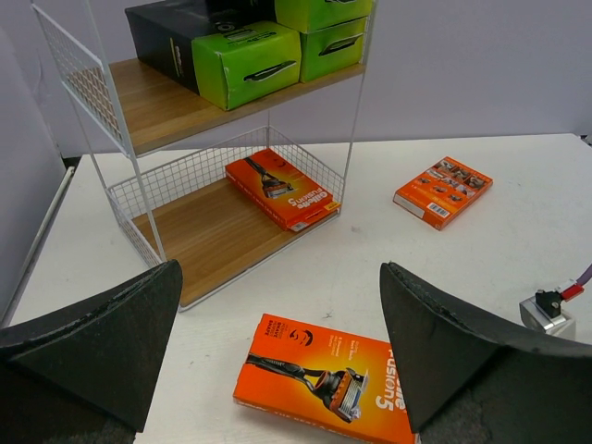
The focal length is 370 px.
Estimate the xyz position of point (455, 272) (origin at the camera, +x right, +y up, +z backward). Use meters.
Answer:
(0.240, -0.069, -0.537)

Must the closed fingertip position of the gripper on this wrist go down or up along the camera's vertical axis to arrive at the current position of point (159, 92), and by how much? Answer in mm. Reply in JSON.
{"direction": "up", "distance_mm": 155}

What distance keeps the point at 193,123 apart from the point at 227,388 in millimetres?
285

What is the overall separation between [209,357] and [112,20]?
524mm

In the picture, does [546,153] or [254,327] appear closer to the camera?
[254,327]

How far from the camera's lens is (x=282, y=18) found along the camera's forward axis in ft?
1.18

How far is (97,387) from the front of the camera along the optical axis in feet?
0.28

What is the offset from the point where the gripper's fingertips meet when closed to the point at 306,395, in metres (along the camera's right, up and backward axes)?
(0.018, -0.152, -0.213)

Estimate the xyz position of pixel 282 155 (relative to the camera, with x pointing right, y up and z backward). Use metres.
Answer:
(-0.023, 0.141, -0.729)

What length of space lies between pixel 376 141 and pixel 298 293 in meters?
0.43

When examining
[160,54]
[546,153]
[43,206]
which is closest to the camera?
[160,54]

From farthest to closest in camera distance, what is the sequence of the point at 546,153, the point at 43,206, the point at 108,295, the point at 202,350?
the point at 546,153, the point at 43,206, the point at 202,350, the point at 108,295

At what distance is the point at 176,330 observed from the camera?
0.45 m

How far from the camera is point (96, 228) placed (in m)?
0.57

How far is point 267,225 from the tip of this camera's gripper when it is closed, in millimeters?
421

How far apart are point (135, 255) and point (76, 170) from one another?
295mm

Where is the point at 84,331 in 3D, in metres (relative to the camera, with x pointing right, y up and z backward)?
(-0.047, -0.024, -0.081)

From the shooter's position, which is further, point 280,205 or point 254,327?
point 280,205

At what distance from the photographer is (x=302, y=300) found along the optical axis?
492 mm

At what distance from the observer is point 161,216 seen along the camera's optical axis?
0.57 metres

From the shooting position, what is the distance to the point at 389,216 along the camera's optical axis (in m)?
0.62

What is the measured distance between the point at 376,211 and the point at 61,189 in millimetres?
570

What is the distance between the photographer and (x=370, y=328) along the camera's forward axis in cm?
46.6

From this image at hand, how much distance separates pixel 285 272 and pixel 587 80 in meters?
0.77

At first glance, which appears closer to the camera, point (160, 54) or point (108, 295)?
point (108, 295)

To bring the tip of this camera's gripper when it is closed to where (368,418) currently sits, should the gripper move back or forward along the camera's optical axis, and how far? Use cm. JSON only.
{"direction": "forward", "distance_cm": 20.0}

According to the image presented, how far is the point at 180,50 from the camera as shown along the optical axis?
356 mm
